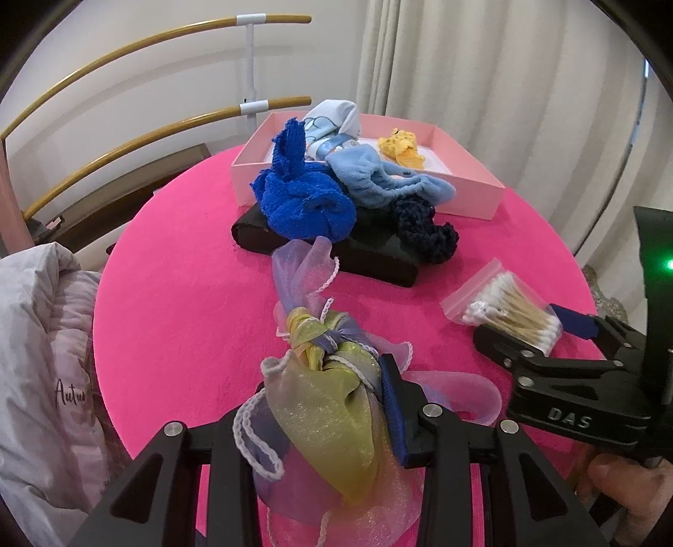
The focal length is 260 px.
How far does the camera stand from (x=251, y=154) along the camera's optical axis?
1.007 feet

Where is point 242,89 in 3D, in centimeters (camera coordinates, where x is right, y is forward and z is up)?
(-47.5, 104.9, 104.1)

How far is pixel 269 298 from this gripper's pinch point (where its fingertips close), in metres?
0.105

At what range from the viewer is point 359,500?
67mm

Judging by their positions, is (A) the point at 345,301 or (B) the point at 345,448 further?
(A) the point at 345,301

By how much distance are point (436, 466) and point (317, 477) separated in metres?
0.037

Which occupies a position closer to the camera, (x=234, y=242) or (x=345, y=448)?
(x=345, y=448)

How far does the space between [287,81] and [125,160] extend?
3.275ft

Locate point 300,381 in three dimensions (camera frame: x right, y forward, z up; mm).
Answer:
(-10, 82, -30)

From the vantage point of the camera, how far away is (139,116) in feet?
2.903

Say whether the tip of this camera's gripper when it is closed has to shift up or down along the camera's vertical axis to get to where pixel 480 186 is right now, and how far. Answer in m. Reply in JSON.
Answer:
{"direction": "up", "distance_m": 0.160}

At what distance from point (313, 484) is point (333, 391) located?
0.106 feet

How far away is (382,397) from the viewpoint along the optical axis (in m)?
0.092

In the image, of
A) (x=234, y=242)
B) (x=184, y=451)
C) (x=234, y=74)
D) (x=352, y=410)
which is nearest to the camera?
(x=184, y=451)

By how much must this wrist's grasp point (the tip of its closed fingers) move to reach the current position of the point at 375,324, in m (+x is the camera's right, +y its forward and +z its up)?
(0.034, 0.079, 0.006)

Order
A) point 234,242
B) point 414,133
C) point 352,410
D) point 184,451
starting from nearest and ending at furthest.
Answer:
point 184,451 → point 352,410 → point 234,242 → point 414,133

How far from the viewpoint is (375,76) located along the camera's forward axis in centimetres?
122.0

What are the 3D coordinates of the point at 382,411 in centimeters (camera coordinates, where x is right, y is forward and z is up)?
(1.8, 8.6, -4.4)

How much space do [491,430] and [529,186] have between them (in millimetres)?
1218

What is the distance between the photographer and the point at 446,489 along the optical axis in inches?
1.77

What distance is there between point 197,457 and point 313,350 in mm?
58

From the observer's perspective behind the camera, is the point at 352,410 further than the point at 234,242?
No

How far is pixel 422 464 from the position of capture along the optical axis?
6.3 cm

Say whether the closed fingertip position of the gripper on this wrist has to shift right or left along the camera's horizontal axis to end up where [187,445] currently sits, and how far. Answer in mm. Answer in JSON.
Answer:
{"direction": "left", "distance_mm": 44}

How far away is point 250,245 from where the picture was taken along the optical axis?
0.239 metres

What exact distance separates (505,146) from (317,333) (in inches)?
50.37

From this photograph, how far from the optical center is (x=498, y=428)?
6.2cm
